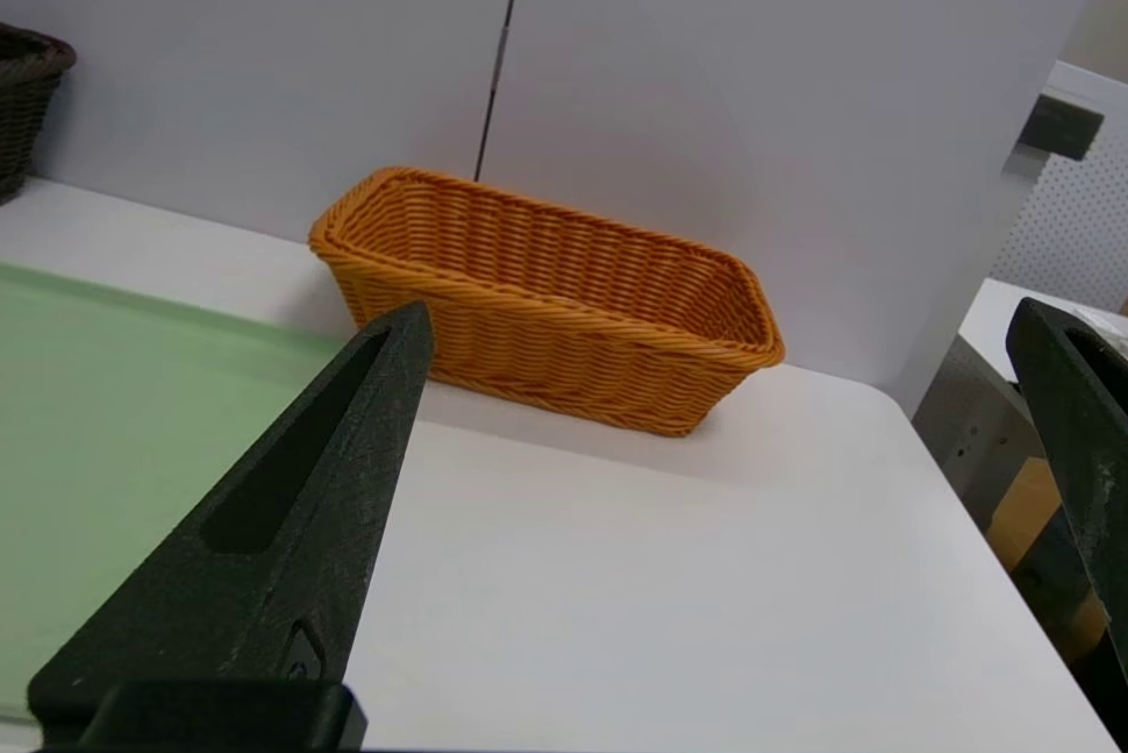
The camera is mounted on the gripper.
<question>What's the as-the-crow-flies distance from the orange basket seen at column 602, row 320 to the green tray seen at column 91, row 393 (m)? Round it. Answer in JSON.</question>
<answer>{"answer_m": 0.27}</answer>
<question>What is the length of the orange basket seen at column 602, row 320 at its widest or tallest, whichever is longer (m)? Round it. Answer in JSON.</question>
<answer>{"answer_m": 0.27}</answer>
